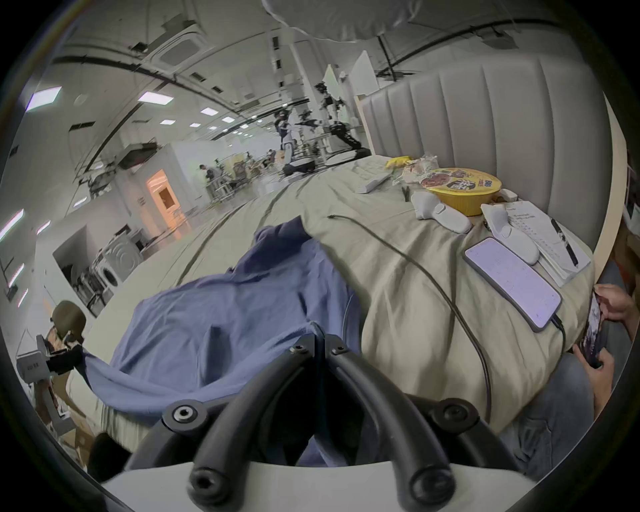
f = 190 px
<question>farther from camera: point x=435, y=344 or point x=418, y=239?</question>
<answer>point x=418, y=239</answer>
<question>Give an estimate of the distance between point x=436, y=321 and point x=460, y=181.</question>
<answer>31.1 cm</answer>
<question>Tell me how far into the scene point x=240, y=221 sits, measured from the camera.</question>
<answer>72.1 cm</answer>
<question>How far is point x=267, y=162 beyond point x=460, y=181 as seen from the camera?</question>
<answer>582.8 cm</answer>
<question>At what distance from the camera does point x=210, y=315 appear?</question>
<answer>30.1 cm</answer>
